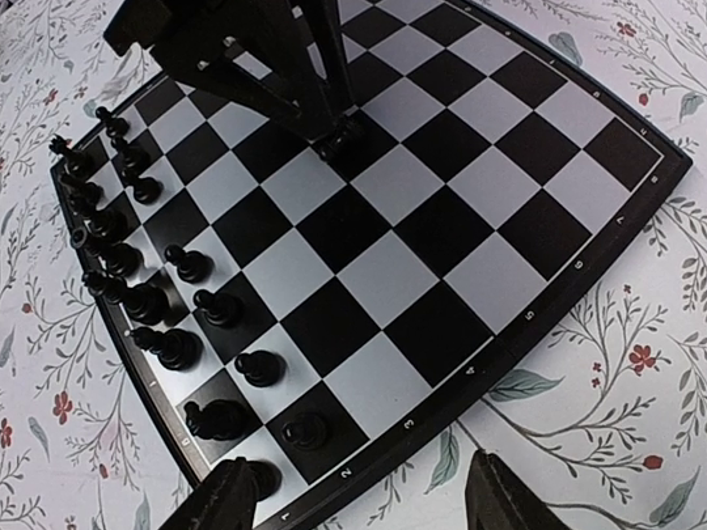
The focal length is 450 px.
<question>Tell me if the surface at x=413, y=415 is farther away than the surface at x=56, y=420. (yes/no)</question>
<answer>no</answer>
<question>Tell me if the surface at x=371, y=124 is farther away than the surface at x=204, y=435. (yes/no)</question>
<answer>yes</answer>
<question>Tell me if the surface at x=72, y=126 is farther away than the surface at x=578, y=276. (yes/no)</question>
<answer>yes</answer>
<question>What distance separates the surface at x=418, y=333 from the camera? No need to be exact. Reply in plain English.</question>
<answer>In camera coordinates, the surface at x=418, y=333 has a depth of 177 mm.</answer>
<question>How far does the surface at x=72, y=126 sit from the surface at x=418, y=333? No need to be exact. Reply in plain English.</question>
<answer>The surface at x=418, y=333 and the surface at x=72, y=126 sit about 308 mm from each other.</answer>
